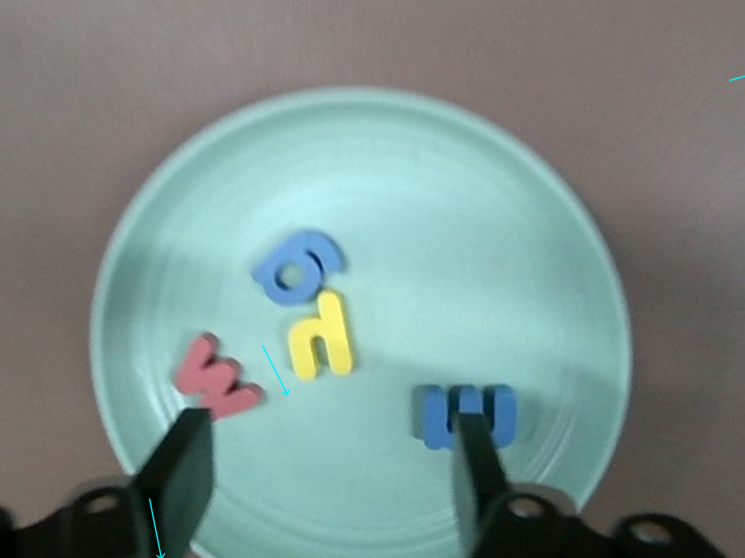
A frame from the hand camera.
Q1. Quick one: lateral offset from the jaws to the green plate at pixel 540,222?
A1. 0.072 m right

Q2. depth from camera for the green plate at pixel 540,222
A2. 0.251 m

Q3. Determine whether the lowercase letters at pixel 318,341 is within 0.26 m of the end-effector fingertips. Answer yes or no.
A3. yes

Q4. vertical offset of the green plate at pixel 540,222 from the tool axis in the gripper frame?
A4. 0.050 m up

